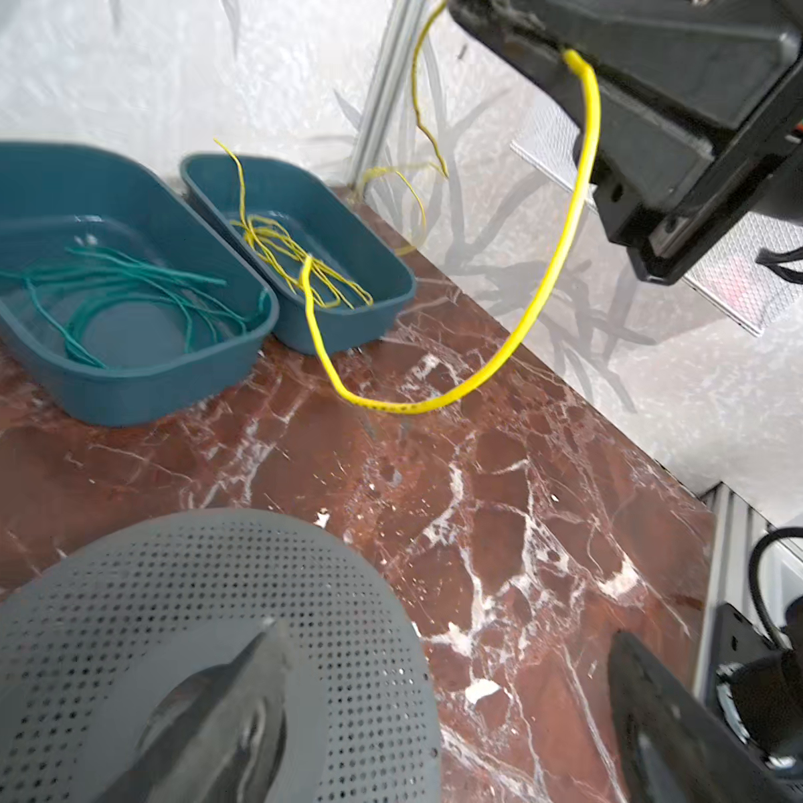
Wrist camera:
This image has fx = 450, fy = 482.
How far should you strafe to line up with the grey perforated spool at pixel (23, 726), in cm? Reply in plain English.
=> To line the gripper up with the grey perforated spool at pixel (23, 726), it needs to move 15.1 cm to the left.
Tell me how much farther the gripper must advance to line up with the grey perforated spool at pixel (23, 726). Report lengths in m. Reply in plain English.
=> Depth-wise, along the approach, the grey perforated spool at pixel (23, 726) lies in front of the fingers by 0.036 m.
